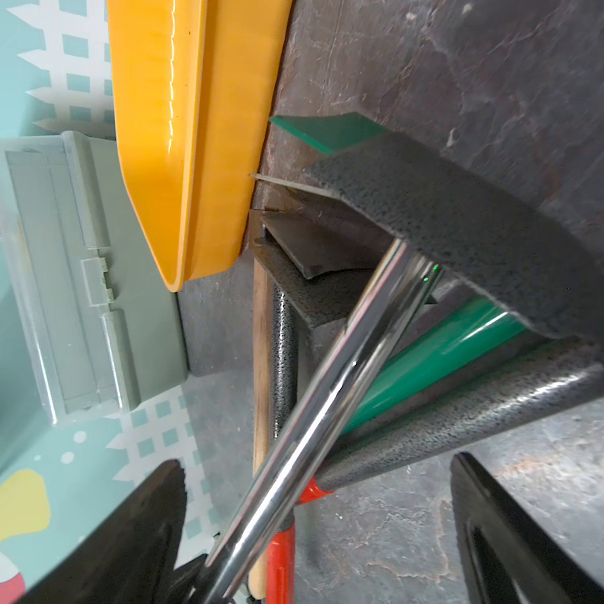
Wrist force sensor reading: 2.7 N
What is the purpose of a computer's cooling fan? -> It moves air through the computer to carry heat away from its components.
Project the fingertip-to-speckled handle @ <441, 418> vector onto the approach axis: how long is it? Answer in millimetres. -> 52
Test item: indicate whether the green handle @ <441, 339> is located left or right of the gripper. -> right
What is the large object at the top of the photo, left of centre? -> A yellow-orange plastic tray
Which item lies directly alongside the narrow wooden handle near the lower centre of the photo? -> A dark speckled handle with a red end
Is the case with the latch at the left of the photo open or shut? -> The case is shut.
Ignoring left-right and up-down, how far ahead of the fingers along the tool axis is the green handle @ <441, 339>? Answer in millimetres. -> 71
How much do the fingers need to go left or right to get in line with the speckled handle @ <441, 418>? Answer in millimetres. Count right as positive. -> 57
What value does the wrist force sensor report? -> 2.7 N
